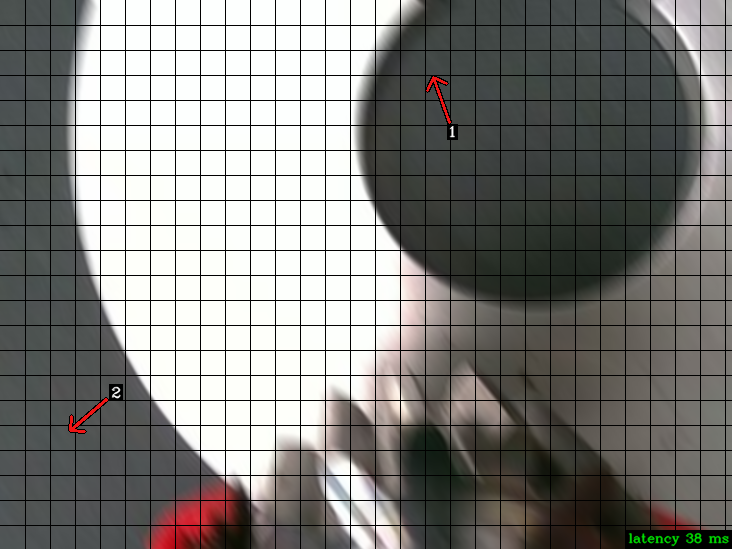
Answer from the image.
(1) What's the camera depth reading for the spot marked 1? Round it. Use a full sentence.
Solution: The camera sees the spot marked 1 at a depth of 13 cm.
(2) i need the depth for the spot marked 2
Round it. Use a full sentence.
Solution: Measured from the camera, the spot marked 2 is 13 cm away.
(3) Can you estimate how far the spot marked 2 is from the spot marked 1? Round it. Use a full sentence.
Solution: The distance separating the spot marked 1 and the spot marked 2 is roughly 8 cm.
